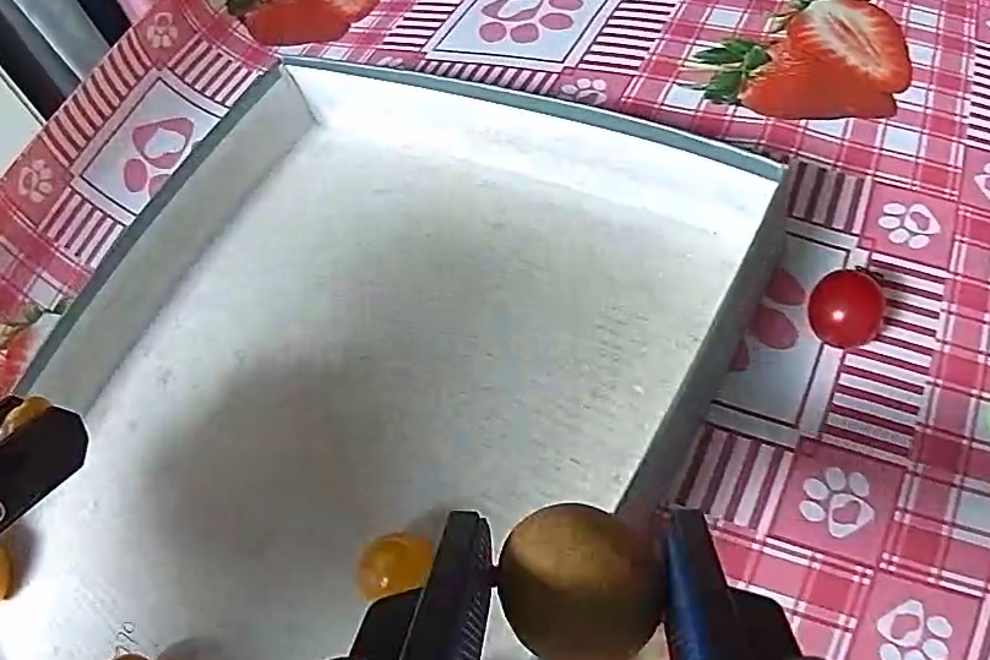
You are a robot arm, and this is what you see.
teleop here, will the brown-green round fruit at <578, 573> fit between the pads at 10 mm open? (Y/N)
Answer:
N.
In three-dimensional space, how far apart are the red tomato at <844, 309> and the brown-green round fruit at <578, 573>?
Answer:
Around 117 mm.
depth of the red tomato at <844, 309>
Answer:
Around 188 mm.
